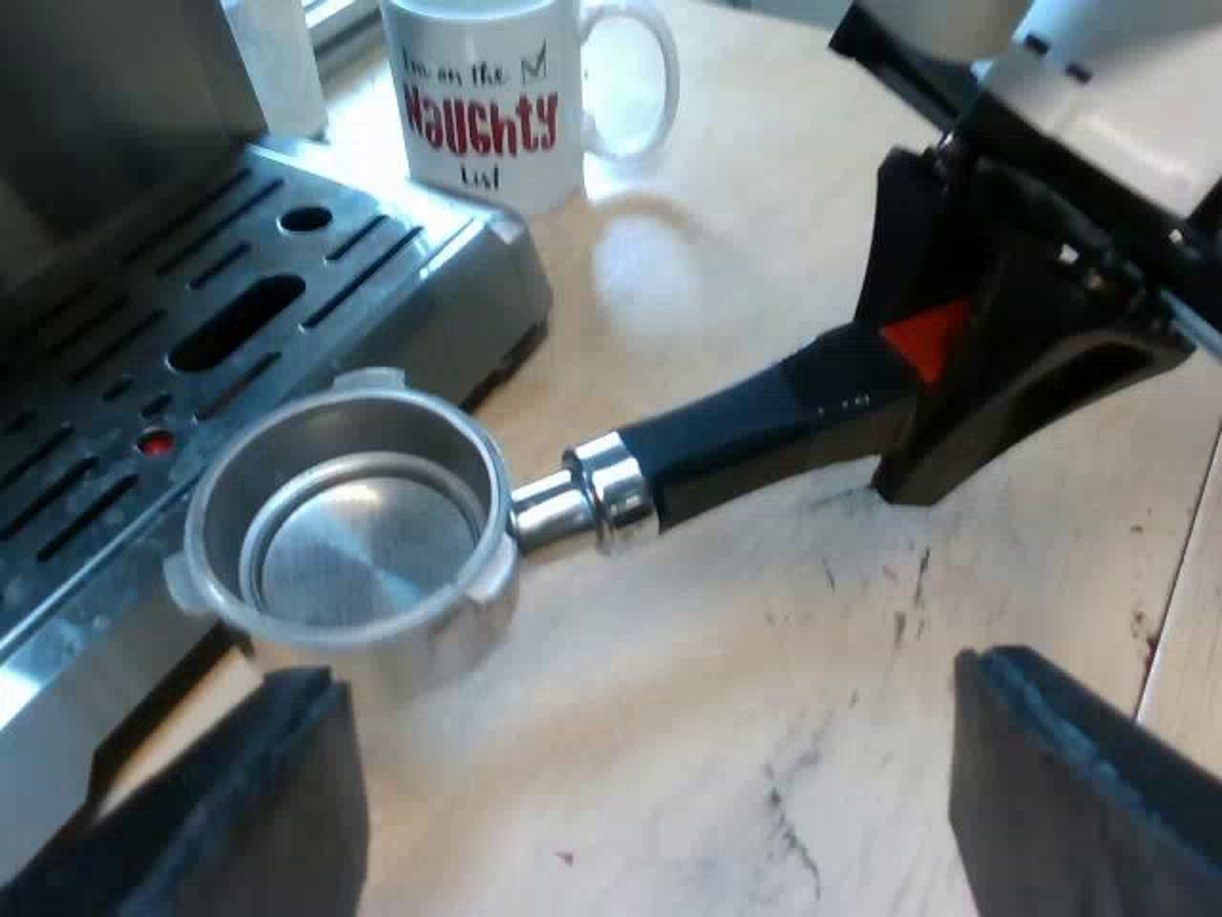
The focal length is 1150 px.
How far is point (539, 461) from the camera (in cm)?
41.3
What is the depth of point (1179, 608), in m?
0.367
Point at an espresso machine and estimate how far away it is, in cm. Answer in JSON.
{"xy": [230, 306], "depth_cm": 38.4}
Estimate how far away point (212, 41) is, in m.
0.431
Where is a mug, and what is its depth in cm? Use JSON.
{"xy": [487, 96], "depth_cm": 47.1}
